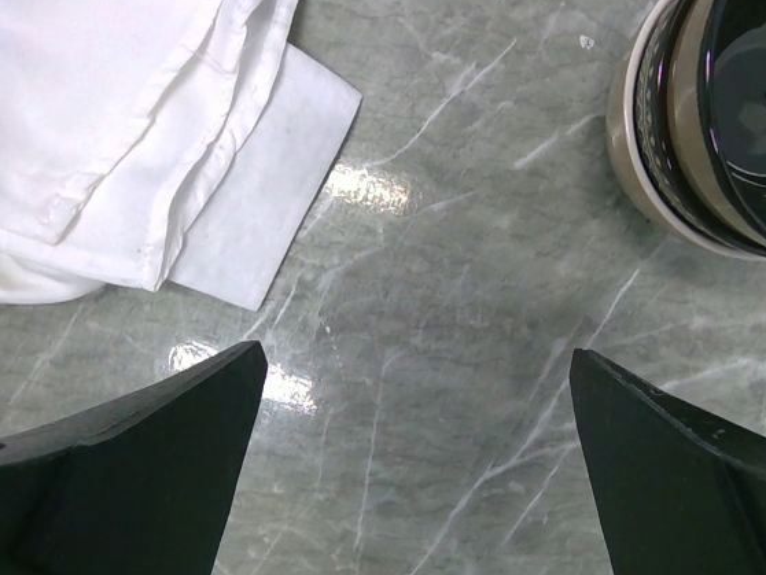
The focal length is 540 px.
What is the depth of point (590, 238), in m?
0.257
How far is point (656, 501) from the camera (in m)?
0.091
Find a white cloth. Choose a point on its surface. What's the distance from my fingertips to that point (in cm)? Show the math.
Where the fingertips would meet: at (416, 358), depth ≈ 14.9 cm
White cloth: at (239, 239), depth ≈ 22.9 cm
Forward = object depth - fingertip depth = 22.9 - 14.9 = 8.0 cm
Right of the fingertips ≈ -7.8 cm
Down from the fingertips ≈ -4.1 cm
Distance = √(forward² + right² + down²) = √(8.0² + (-7.8)² + (-4.1)²) = 11.9 cm
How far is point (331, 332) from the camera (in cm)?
24.9
